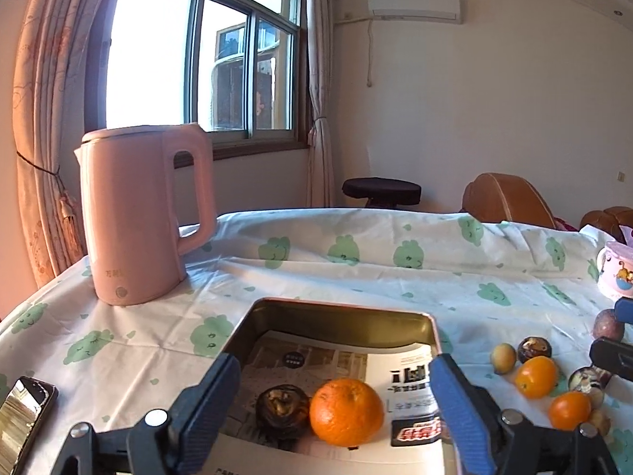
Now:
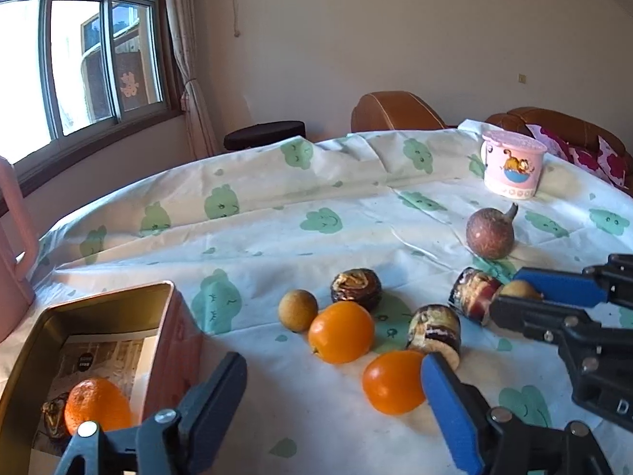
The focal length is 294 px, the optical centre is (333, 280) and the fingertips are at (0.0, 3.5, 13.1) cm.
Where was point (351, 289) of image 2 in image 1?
[537, 350]
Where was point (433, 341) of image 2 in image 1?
[595, 388]
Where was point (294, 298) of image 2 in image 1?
[507, 349]
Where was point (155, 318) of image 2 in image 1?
[380, 339]
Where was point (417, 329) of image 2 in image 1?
[582, 382]
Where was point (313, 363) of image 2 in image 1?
[513, 395]
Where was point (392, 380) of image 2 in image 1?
[572, 408]
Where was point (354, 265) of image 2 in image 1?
[531, 334]
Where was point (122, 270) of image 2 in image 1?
[322, 286]
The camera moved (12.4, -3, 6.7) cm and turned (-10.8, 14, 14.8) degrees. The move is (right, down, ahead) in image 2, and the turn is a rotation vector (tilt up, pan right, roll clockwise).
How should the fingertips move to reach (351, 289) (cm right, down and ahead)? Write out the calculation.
Same point in image 1: (537, 350)
Lens distortion: too large to triangulate
Estimated depth: about 19.8 cm
Right of the camera = (x - centre x) * depth / focal length = (351 - 333) * 19.8 / 294 = 1.2 cm
Down from the camera = (y - centre y) * depth / focal length = (289 - 280) * 19.8 / 294 = 0.6 cm
From the fingertips = (right, down, depth) - fingertips = (1.2, 0.6, 19.8) - (0.0, 3.5, 13.1) = (1.2, -2.9, 6.7) cm
Is that point where the fingertips would close? no
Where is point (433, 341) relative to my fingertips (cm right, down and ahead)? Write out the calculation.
Same point in image 1: (595, 388)
Lens distortion: too large to triangulate
Estimated depth: about 14.6 cm
Right of the camera: about 5.2 cm
Down from the camera: about 3.2 cm
From the fingertips = (right, down, depth) - fingertips = (5.2, 3.2, 14.6) - (0.0, 3.5, 13.1) = (5.2, -0.3, 1.5) cm
Is that point where the fingertips would close? no
